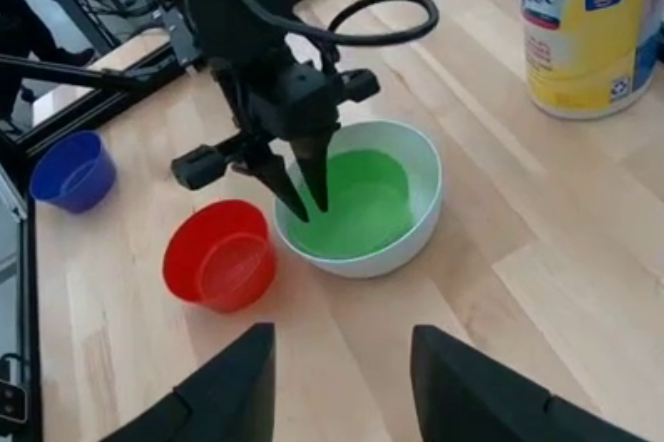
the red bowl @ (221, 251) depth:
57.5 cm.
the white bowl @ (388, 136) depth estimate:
52.4 cm.
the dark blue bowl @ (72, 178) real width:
10.5 cm.
